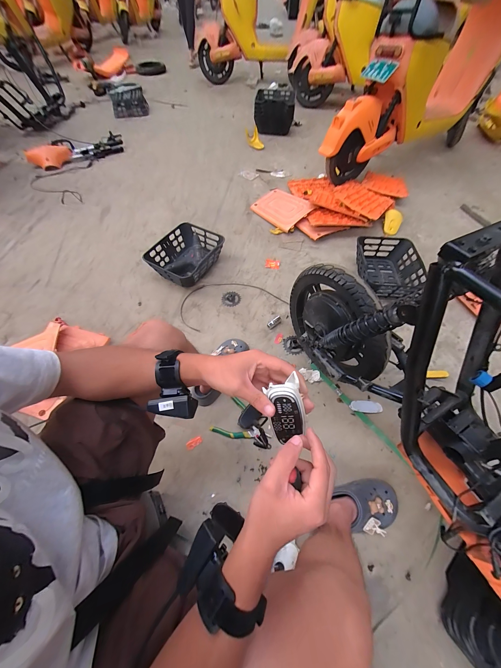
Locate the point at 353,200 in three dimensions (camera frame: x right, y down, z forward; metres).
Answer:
(0.560, -0.726, 1.257)

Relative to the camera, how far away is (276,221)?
4.316ft

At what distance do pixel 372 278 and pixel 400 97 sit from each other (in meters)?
1.05

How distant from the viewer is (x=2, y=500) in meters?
0.26

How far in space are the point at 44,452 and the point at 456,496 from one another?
70.9 centimetres

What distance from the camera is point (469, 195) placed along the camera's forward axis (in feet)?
5.01

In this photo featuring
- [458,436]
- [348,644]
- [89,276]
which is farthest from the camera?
[89,276]

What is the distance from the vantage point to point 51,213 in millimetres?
1375

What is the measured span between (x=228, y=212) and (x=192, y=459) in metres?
1.30

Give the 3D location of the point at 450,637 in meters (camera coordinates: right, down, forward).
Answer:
(0.462, 0.700, 0.532)

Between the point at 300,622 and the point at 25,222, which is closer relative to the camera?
the point at 300,622

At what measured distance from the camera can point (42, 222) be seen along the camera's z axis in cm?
133.8

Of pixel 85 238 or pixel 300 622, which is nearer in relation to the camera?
pixel 300 622

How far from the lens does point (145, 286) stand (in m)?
1.09

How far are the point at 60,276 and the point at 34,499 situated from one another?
3.920 ft

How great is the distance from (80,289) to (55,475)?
1.01 meters

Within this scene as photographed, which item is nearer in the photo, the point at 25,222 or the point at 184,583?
the point at 184,583

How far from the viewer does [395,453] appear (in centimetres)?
73.4

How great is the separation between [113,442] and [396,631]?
79.7 cm

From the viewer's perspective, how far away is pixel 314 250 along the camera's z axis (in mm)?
1243

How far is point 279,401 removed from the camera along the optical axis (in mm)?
305

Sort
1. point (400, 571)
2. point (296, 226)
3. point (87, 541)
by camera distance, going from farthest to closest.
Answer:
point (296, 226)
point (400, 571)
point (87, 541)

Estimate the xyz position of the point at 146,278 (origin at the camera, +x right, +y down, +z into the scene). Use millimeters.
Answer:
(-503, -268, 1114)
